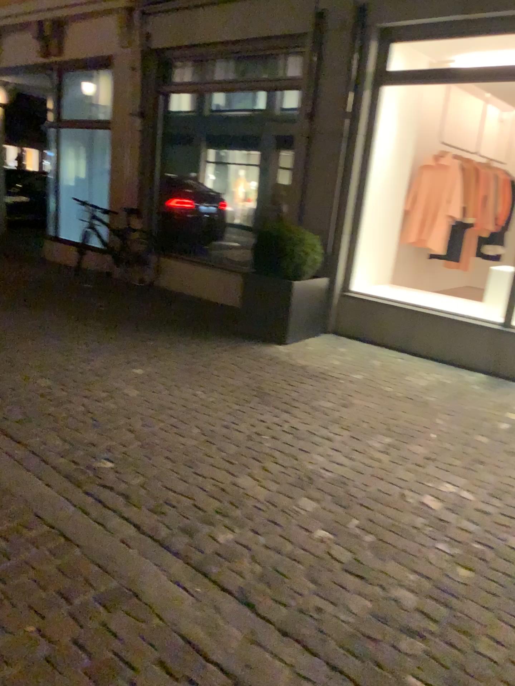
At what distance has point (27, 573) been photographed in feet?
6.50

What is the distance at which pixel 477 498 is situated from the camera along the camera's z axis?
9.00 feet

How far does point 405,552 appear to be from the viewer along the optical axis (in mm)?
2293

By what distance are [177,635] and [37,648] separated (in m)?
0.41

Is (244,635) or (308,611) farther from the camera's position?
(308,611)

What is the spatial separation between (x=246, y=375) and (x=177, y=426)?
1.04 m

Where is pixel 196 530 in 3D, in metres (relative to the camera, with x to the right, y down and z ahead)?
(-0.25, 0.81, 2.35)

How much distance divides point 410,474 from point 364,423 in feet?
2.08

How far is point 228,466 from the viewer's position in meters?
2.88

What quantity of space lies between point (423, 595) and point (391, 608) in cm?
16

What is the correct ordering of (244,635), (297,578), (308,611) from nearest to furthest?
(244,635), (308,611), (297,578)

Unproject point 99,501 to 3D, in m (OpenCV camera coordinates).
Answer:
(-0.69, 0.73, 2.50)

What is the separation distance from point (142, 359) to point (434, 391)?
7.31ft

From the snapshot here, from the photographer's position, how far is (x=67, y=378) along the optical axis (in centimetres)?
386

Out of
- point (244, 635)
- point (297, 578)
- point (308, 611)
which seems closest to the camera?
point (244, 635)

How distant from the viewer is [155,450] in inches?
118

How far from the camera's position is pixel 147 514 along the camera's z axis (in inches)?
95.6

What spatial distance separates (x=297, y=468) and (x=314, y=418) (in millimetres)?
690

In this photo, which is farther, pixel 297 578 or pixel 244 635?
pixel 297 578

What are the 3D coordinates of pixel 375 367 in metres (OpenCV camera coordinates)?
(0.99, 0.26, 4.70)

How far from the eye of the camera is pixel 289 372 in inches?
172

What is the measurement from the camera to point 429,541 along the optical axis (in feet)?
7.80
